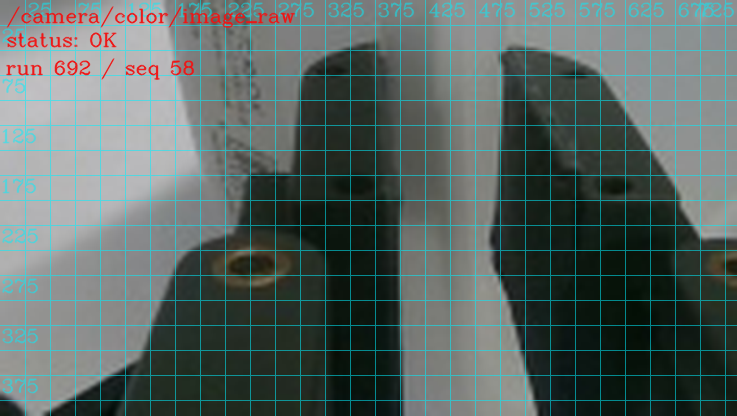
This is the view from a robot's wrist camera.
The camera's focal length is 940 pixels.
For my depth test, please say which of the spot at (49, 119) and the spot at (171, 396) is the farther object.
the spot at (49, 119)
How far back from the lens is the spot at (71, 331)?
0.173 metres
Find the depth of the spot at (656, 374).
0.081 metres
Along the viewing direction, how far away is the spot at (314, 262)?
0.077 metres
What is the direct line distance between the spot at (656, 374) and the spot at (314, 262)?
0.031 metres
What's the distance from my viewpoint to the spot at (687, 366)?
0.072 metres
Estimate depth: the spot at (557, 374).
0.087 metres
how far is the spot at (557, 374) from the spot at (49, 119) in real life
0.140 metres
